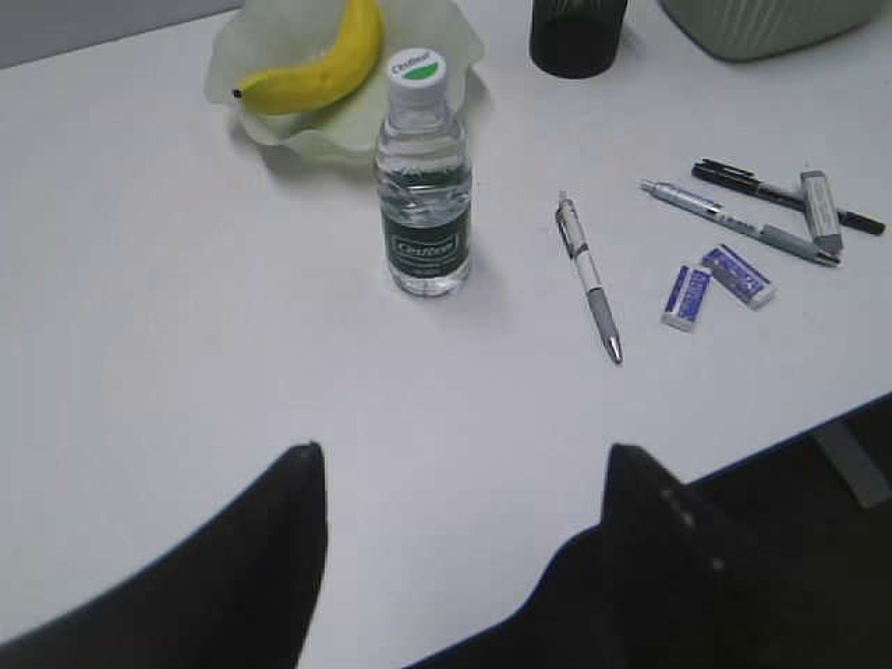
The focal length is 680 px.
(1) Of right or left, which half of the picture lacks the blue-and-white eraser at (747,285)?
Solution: left
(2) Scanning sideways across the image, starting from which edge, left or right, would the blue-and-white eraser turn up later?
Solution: left
